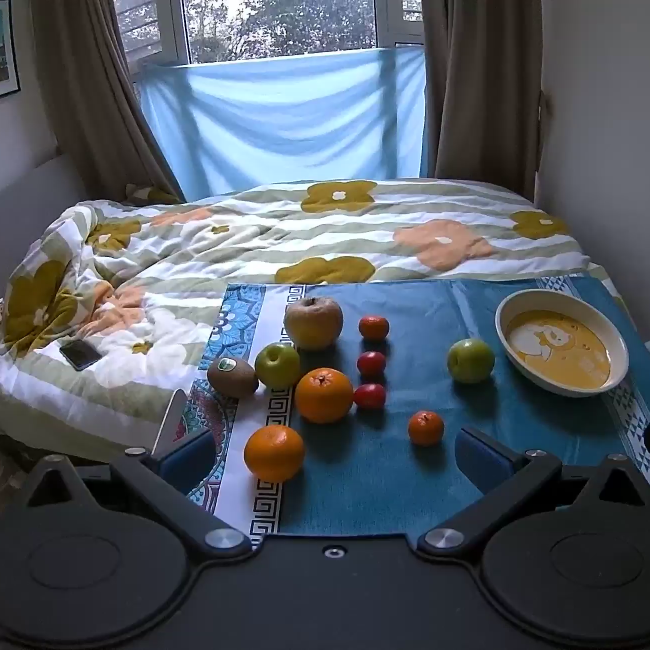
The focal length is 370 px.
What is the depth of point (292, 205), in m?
1.278
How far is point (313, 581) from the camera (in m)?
0.052
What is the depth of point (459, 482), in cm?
33.0
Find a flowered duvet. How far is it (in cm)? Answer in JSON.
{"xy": [291, 235], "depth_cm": 113.2}
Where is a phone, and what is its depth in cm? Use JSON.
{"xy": [80, 353], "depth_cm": 78.2}
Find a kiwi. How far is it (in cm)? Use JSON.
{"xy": [233, 377], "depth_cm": 40.8}
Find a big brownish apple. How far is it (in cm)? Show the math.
Location: (313, 321)
Edge pixels: (284, 325), (343, 323)
Size in pixels = sqrt((343 - 284)^2 + (325 - 323)^2) = 59 px
Real size ≈ 7.2 cm
Distance from the camera = focal length * real size / size in pixels = 370 * 7.2 / 59 = 45.2 cm
